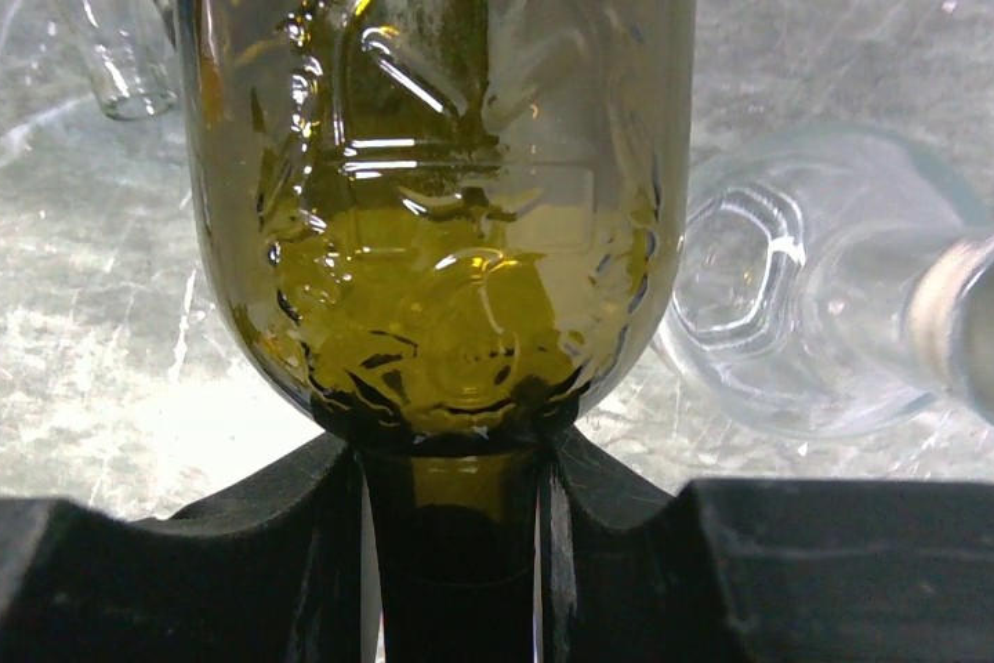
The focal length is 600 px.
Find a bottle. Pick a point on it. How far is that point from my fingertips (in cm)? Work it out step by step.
Where the fingertips would meet: at (465, 404), depth ≈ 14.9 cm
Bottle: at (914, 304), depth ≈ 10.0 cm
Forward = object depth - fingertip depth = 10.0 - 14.9 = -4.9 cm
Right of the fingertips ≈ 7.7 cm
Down from the fingertips ≈ -2.3 cm
Distance = sqrt(forward^2 + right^2 + down^2) = sqrt((-4.9)^2 + 7.7^2 + (-2.3)^2) = 9.4 cm
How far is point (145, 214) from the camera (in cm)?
32.5
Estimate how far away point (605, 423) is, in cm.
31.8
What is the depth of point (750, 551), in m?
0.032
